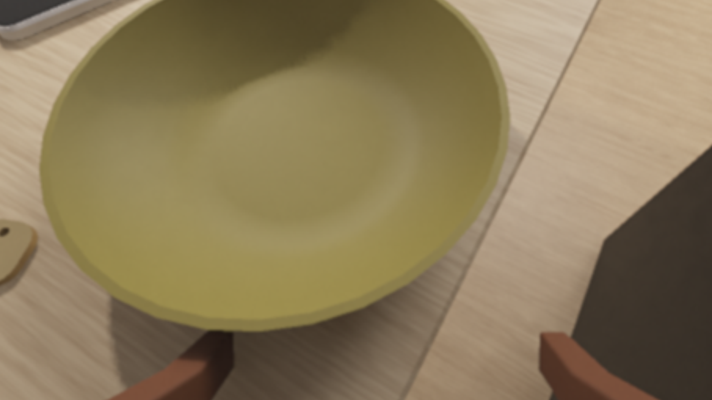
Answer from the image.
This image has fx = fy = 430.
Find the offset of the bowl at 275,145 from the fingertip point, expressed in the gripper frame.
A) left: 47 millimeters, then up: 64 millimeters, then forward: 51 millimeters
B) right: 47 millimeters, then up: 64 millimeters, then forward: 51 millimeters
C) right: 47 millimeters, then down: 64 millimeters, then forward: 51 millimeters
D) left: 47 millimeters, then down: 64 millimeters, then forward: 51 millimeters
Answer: A
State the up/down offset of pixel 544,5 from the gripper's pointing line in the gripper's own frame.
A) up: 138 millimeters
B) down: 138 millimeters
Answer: A
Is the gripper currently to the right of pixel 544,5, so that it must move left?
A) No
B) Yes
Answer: A
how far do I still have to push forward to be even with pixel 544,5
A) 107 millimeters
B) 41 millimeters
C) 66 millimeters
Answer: A
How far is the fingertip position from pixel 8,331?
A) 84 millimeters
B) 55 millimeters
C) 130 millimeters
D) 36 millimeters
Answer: C
